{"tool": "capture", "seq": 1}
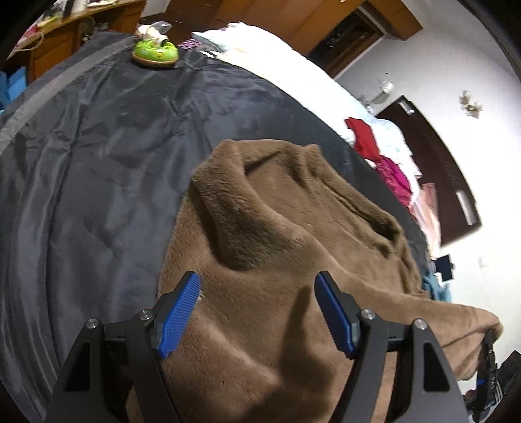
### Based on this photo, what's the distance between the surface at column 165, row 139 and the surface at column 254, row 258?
I get 0.145 meters.

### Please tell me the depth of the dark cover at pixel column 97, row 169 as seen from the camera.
It's about 0.123 meters away.

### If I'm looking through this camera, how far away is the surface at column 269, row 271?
Roughly 0.126 meters.

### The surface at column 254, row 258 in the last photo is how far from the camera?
Depth: 0.126 meters.

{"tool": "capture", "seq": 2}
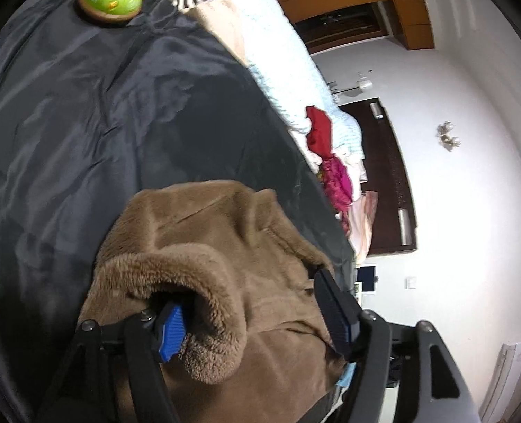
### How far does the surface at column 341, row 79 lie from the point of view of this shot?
That's 2.392 meters.

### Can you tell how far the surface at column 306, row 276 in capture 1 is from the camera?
It's about 0.128 meters away.

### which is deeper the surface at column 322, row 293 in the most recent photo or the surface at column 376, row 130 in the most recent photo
The more distant is the surface at column 376, row 130 in the most recent photo.

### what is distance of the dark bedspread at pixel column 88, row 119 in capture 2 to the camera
0.101 meters.

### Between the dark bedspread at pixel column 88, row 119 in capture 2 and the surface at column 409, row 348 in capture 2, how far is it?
Straight line: 0.224 meters.

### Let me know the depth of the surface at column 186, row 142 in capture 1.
Roughly 0.181 meters from the viewpoint.

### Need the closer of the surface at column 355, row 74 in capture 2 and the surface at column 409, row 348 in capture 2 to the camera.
The surface at column 409, row 348 in capture 2, it seems.

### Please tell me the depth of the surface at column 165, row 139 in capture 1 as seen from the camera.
Close to 0.170 meters.

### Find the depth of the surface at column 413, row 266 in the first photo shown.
The depth is 0.304 meters.

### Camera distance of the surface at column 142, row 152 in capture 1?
Depth: 0.152 meters.

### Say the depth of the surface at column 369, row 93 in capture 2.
Approximately 2.088 meters.

